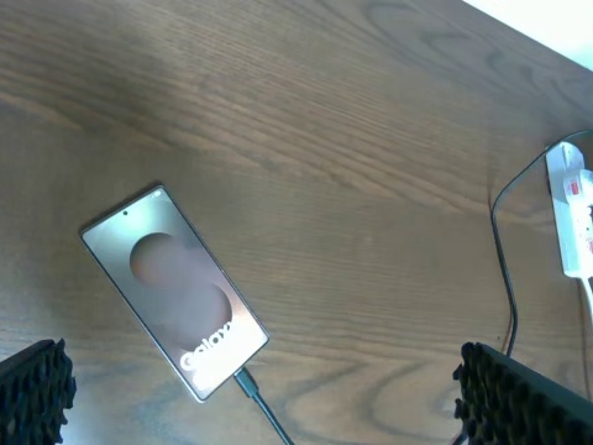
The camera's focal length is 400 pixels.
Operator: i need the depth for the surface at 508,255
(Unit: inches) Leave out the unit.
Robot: 21.8
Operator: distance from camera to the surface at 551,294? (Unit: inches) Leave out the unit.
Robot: 23.0
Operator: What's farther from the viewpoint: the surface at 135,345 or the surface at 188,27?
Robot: surface at 188,27
